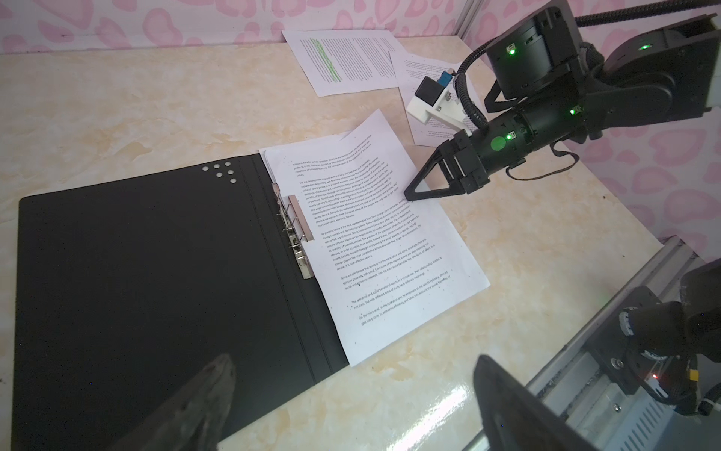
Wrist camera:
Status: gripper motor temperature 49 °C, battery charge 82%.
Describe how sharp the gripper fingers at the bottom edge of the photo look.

The gripper fingers at the bottom edge look dark and blurry.

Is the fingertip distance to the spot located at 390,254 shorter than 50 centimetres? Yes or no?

yes

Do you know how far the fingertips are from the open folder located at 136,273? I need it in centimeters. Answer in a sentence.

It measures 29.7 centimetres.

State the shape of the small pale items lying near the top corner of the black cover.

Small and round

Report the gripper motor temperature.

49 °C

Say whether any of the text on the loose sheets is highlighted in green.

Yes, one of the loose sheets at the top has green highlighting.

